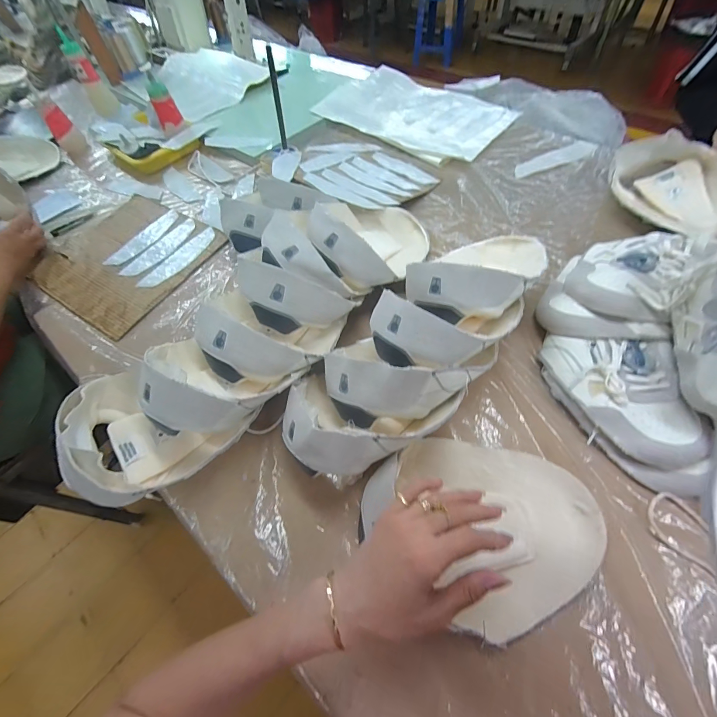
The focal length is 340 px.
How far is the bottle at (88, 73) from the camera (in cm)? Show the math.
Opposite edges: (60, 27), (111, 117)
True span: about 28.2 cm
Apparent span = sqrt((111 - 60)^2 + (117 - 27)^2) = 103 px
Depth = focal length * true span / apparent span = 340 * 28.2 / 103 = 93.1 cm
